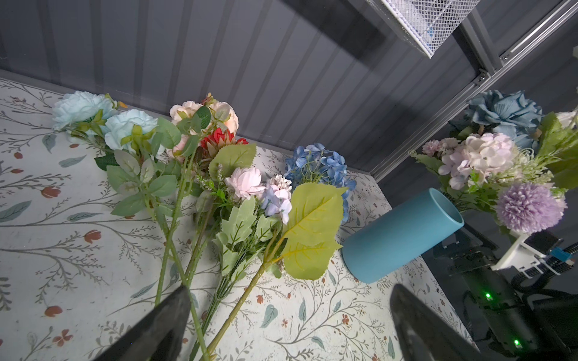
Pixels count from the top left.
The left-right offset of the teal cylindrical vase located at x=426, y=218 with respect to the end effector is 22 centimetres to the right.
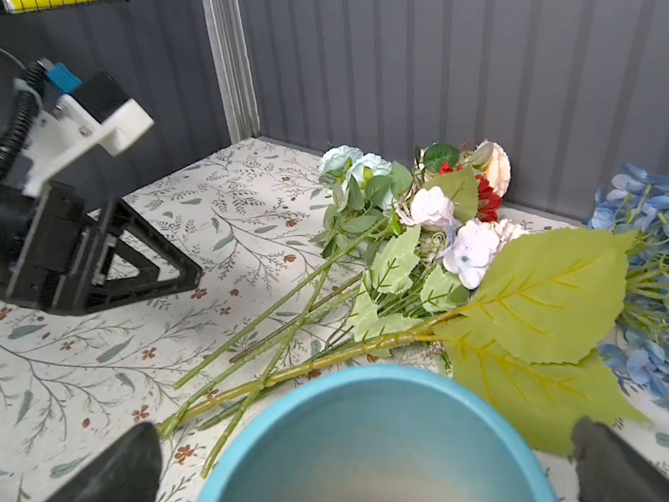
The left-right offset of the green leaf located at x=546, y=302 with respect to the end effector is 13 centimetres to the right.
